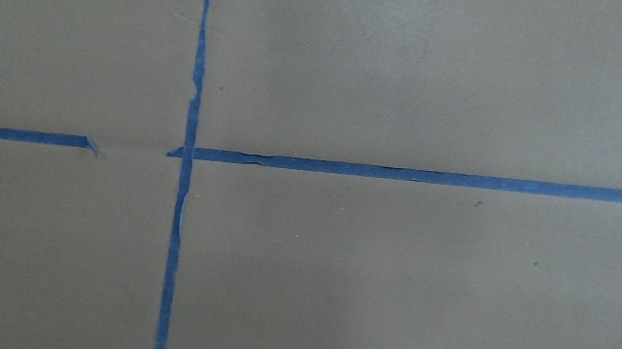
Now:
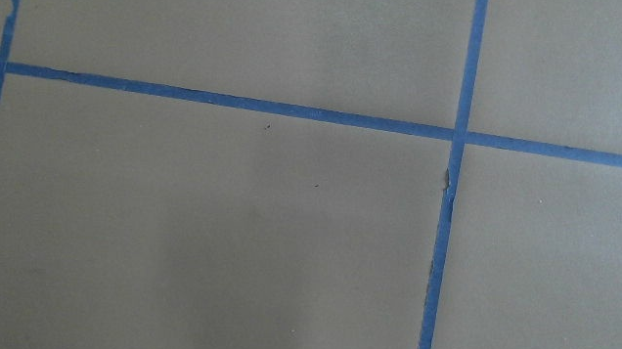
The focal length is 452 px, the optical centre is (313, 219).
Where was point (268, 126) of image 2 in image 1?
[479, 202]
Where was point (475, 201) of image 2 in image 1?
out of view
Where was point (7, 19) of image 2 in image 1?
[191, 102]
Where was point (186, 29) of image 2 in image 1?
[383, 105]
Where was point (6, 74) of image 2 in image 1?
[194, 161]
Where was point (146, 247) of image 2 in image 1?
[357, 336]
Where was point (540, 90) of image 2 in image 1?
out of view
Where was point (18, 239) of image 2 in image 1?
[220, 333]
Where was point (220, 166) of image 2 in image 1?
[430, 247]
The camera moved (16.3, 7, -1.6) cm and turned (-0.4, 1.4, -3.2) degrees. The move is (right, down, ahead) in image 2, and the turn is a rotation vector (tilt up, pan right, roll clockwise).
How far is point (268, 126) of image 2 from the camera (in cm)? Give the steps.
Same point in image 1: (479, 202)
Lens distortion: small
Corrected for the turn = (479, 202) rotated by (0.4, -1.4, 3.2) degrees = (467, 208)
Disparity in x = 467 - 268 = 199 px
Pixels from centre = 467 - 313 = 154 px
Depth = (focal length · move right - pixels from centre · move ahead) / disparity = (452 · 16.3 - 154 · (-1.6)) / 199 = (7367.6 - (-246.4)) / 199 = 7614 / 199 = 38.3 cm
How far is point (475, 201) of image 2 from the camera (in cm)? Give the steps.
Same point in image 1: out of view, so can't triangulate
Depth ≈ 37.2 cm
